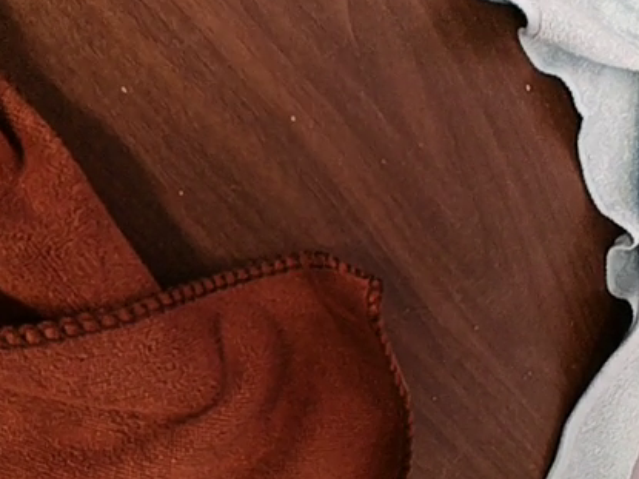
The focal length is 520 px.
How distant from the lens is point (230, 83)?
6.36 inches

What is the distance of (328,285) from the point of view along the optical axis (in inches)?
6.76

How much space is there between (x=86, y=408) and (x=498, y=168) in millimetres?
185

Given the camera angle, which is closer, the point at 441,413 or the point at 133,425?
the point at 133,425

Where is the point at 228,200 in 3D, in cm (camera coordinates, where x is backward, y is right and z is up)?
(-16.3, -2.9, 1.2)

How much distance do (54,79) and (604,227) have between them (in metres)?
0.27

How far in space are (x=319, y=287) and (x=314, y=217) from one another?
0.02 m

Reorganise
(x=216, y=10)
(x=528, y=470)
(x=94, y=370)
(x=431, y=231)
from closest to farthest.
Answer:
(x=94, y=370) → (x=216, y=10) → (x=431, y=231) → (x=528, y=470)

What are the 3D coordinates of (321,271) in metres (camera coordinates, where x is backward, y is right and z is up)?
(-0.171, 0.001, -0.011)

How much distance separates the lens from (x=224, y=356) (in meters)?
0.15

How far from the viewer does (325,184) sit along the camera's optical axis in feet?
0.59

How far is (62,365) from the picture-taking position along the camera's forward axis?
4.50 inches

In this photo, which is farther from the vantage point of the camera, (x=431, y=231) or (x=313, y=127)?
(x=431, y=231)

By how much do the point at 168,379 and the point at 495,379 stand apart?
155mm

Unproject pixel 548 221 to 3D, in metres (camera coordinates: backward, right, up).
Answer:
(-0.237, 0.111, 0.010)

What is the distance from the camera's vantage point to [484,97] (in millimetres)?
213

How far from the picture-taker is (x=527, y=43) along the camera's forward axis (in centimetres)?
22.0

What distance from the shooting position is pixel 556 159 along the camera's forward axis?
238mm

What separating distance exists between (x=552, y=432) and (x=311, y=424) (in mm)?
161

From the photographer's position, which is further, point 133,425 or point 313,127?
point 313,127

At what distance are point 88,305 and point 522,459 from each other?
0.23 m

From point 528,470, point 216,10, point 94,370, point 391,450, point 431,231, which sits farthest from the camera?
point 528,470

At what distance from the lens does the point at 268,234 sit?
170 mm
